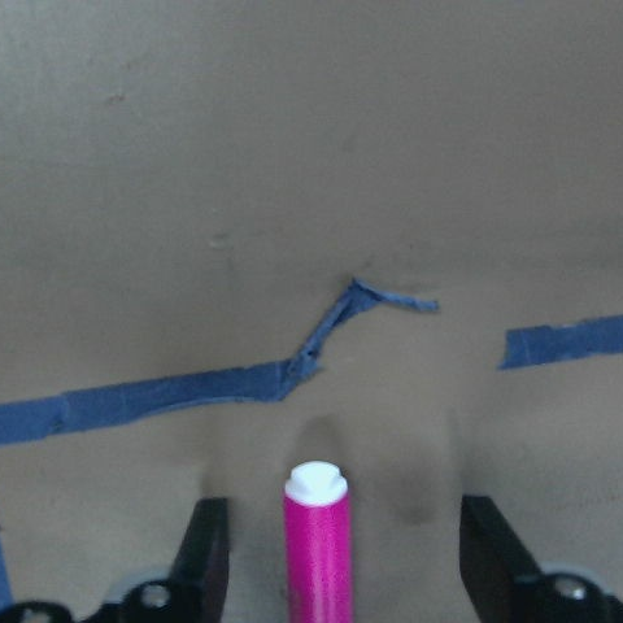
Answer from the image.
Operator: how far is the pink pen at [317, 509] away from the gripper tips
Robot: approx. 1.0 inches
